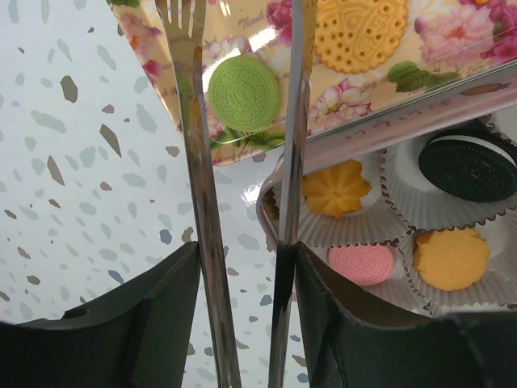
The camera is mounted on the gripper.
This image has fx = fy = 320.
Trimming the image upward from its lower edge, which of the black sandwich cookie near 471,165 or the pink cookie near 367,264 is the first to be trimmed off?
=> the pink cookie
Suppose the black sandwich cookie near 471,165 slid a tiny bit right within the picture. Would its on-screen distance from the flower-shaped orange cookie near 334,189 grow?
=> yes
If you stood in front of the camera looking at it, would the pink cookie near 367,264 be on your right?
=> no
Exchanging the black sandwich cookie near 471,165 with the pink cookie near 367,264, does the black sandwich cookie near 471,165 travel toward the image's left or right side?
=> left
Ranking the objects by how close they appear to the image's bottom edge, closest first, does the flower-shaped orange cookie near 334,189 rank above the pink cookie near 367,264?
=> no
